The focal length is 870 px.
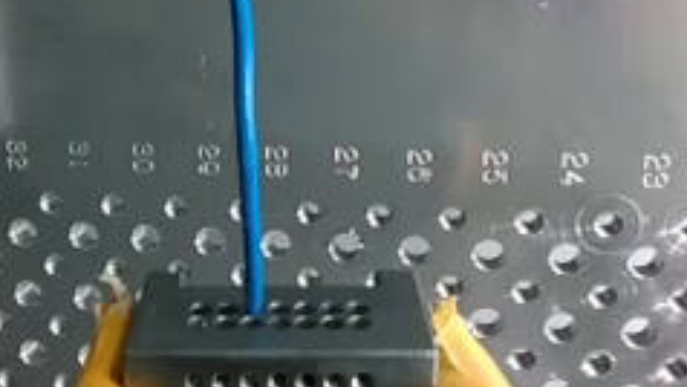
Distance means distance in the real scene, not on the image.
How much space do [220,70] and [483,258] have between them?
90mm

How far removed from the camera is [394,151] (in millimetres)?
241

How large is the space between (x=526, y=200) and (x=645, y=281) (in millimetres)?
38

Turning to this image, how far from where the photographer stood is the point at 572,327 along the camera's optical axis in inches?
9.74

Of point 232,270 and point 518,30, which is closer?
point 518,30

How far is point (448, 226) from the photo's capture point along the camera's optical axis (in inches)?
9.67

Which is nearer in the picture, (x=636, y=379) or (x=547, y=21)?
(x=547, y=21)

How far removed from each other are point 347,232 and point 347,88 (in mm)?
41

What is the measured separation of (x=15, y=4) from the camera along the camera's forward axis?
0.800 ft

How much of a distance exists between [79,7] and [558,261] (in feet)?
0.495

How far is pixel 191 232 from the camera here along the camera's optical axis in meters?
0.254

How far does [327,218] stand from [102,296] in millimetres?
75

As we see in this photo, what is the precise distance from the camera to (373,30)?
0.234m

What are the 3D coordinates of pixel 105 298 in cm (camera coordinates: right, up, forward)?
(-7.4, -3.3, 26.3)

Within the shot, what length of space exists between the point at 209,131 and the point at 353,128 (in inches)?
1.62

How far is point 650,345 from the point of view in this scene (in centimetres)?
24.6

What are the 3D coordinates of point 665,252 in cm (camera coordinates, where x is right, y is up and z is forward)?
(8.5, -1.6, 24.0)

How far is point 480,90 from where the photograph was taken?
0.235 metres

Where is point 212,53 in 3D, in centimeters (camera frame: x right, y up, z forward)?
(-3.6, 3.9, 24.0)

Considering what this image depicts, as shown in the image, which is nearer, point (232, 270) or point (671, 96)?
point (671, 96)

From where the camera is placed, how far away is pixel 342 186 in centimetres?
24.5
